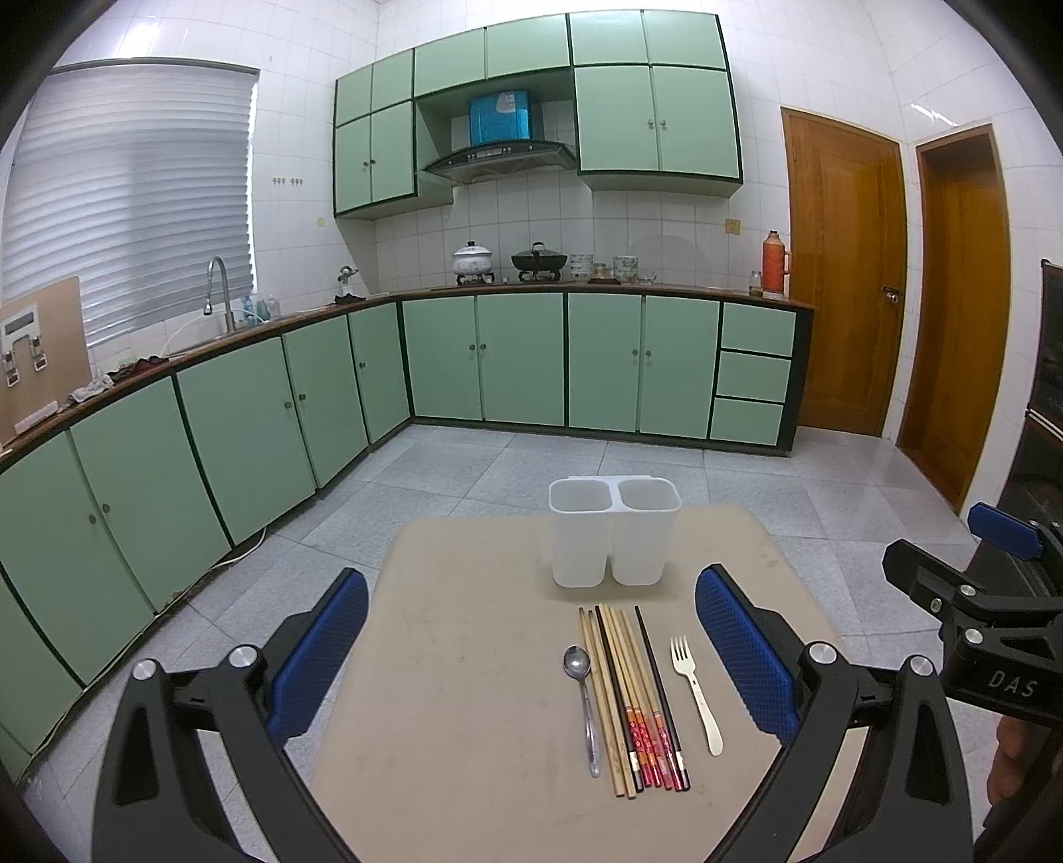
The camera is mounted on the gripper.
I'd like to know the width of the white two-compartment holder at pixel (622, 516). No need to be exact. -> 14 centimetres.
Checking: how far is the pot at pixel (470, 259) from my camera right now? No need to be exact. -> 207 centimetres.
